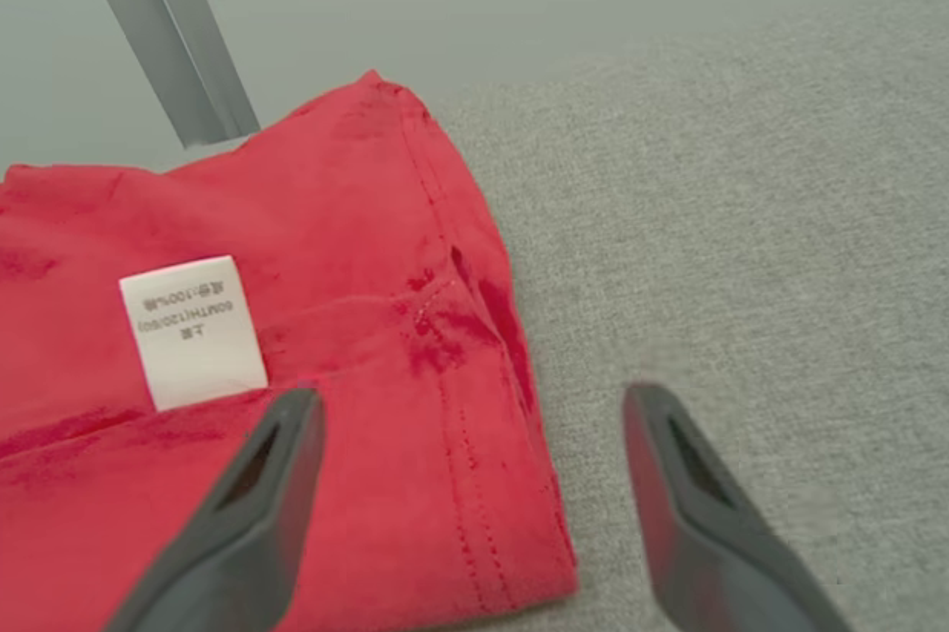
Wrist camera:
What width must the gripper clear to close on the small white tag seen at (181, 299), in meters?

Just about 0.027 m.

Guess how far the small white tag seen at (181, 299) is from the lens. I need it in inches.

Close to 6.9 in.

